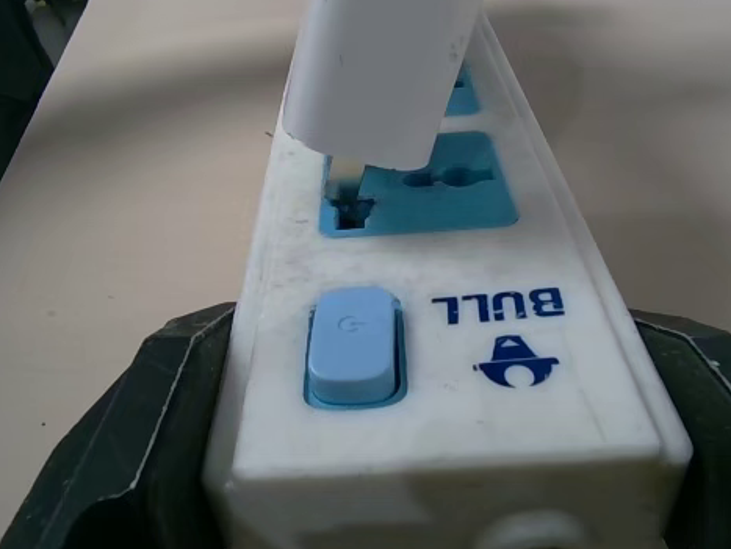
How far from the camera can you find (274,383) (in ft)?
0.238

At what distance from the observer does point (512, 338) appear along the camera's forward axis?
0.244 feet

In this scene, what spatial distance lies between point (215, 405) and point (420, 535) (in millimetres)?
28

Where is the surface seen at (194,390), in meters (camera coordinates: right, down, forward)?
(-0.019, 0.013, 0.070)

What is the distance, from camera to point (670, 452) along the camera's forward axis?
0.063 m

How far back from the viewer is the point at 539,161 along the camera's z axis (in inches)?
4.19

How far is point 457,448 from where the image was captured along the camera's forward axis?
0.065 metres

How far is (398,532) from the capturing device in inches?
2.72

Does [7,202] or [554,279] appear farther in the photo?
[7,202]

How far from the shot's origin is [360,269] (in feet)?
0.284

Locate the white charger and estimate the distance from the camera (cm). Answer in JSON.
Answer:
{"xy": [393, 10], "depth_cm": 7.0}

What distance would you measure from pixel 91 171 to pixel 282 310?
0.170m

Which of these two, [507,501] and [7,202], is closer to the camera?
[507,501]

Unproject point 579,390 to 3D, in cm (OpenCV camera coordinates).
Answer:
(2.4, 1.3, 6.8)

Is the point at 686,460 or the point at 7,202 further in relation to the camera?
the point at 7,202

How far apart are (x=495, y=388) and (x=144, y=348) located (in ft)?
0.135

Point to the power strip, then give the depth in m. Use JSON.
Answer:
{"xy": [509, 362], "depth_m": 0.072}

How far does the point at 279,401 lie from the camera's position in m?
0.071

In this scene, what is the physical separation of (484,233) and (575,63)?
159 mm
